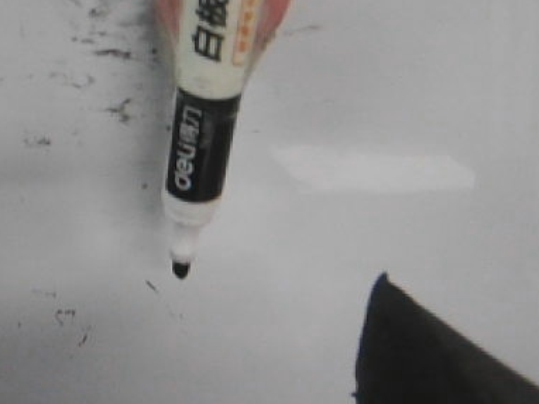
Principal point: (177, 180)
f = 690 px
Please provide the camera-relative position of the small label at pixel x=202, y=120 as an (x, y, z) triple in m, using the convention x right, y down, z forward. (0.005, -0.013, 0.147)
